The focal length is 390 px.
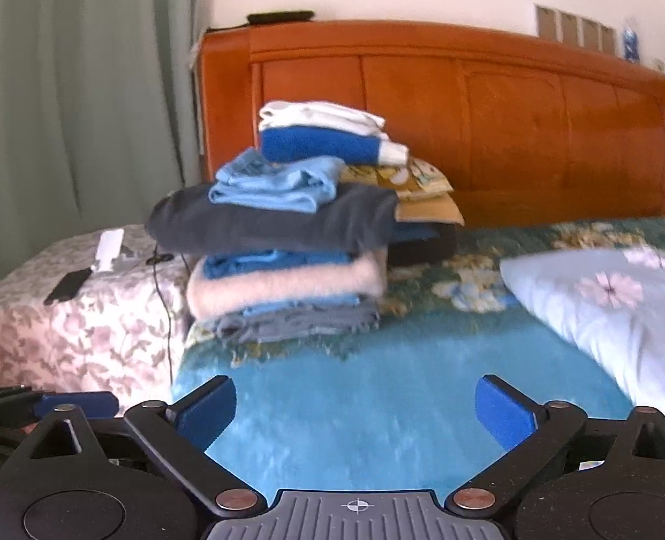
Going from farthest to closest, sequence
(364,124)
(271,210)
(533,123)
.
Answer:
1. (533,123)
2. (364,124)
3. (271,210)

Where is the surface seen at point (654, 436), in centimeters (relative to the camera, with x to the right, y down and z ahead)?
(7.3, 3.7, 6.3)

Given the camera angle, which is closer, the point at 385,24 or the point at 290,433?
the point at 290,433

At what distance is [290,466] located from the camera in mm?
401

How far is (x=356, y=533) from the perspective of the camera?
48 mm

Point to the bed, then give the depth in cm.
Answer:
(372,405), 49.1 cm

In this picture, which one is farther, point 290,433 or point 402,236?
point 402,236

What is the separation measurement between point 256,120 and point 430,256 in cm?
54.7

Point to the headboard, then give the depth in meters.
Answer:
(468, 138), 1.029 meters

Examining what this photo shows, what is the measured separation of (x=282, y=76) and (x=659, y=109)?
4.608ft

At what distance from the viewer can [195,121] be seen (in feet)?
3.486

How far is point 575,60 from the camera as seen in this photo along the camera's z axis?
3.305ft

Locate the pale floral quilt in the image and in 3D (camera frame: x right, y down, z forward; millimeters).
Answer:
(656, 309), at (565, 62, 534)

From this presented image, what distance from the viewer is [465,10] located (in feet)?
3.449

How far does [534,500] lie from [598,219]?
141.9 centimetres

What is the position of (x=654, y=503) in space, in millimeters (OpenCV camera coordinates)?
(53, 38, 41)

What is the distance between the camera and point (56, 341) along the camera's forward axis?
702mm

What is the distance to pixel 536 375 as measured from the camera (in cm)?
51.7

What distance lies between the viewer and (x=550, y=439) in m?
0.069

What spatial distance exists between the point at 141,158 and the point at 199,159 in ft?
0.615
